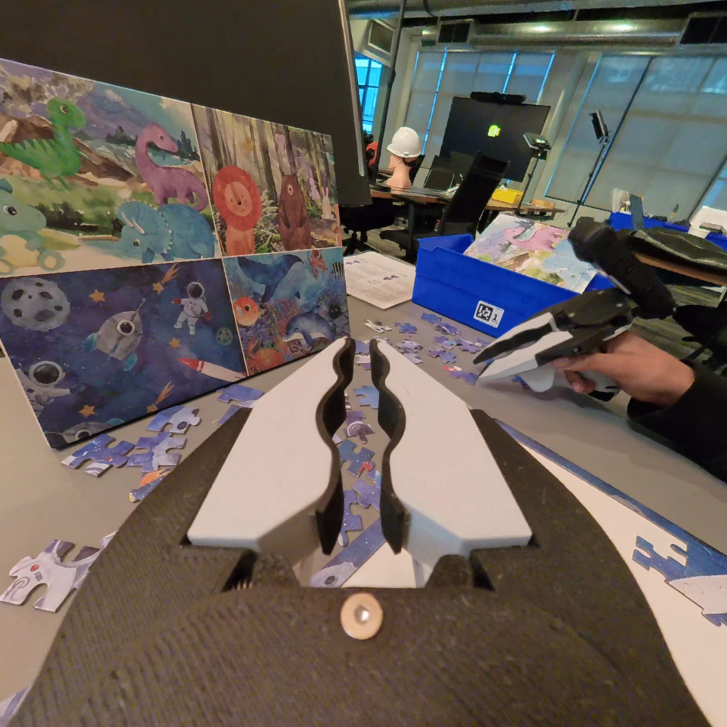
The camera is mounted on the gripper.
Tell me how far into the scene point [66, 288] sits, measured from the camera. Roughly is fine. 23 centimetres
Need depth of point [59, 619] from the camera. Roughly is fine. 16 centimetres
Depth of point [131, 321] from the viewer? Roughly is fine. 26 centimetres
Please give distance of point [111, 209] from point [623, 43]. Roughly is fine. 681 centimetres
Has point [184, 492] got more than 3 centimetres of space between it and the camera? yep
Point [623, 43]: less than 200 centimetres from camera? nope
